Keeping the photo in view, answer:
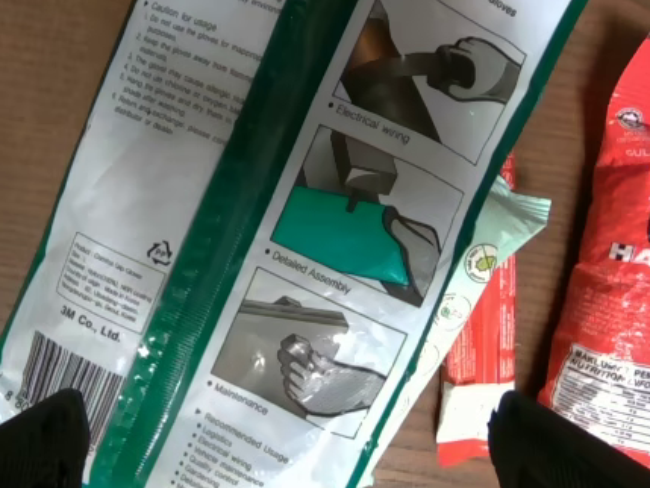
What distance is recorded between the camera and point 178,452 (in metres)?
0.158

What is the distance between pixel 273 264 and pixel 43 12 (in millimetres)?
118

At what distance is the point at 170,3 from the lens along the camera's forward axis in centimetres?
15.2

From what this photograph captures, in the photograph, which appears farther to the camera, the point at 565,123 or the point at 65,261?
the point at 565,123

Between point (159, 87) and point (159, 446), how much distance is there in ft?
0.384

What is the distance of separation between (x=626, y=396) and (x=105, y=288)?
0.593 ft

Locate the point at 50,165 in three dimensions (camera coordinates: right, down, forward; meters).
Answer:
(-0.097, -0.028, 0.167)

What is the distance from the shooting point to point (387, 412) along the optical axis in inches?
6.27

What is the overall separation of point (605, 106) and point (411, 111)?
0.095 metres

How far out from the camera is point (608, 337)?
177 mm

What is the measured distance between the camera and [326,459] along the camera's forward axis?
6.19 inches

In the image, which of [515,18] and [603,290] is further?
[603,290]

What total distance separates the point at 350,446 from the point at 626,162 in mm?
133

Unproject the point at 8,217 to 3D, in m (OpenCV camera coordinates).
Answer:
(-0.114, -0.010, 0.167)

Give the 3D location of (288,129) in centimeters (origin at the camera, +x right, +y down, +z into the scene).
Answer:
(-1.1, -3.5, 14.8)

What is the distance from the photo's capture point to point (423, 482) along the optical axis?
0.669 ft

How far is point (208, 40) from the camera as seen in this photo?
15.0 cm

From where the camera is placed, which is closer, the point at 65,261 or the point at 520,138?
the point at 65,261

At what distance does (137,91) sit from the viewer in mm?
154

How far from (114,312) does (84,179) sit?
45 mm

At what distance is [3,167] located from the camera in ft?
0.539
